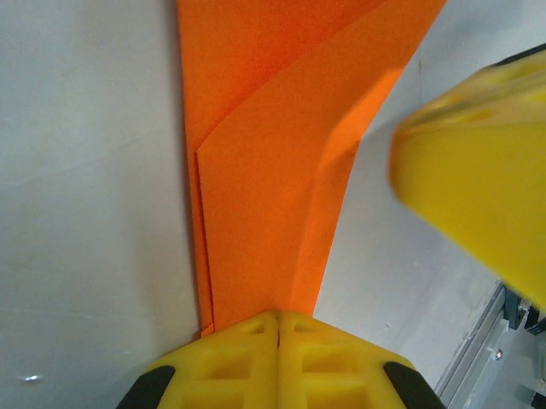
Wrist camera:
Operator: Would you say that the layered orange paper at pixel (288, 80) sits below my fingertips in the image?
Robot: no
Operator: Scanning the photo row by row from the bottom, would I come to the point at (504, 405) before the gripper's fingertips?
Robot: yes
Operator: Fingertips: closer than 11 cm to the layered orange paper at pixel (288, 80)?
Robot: yes
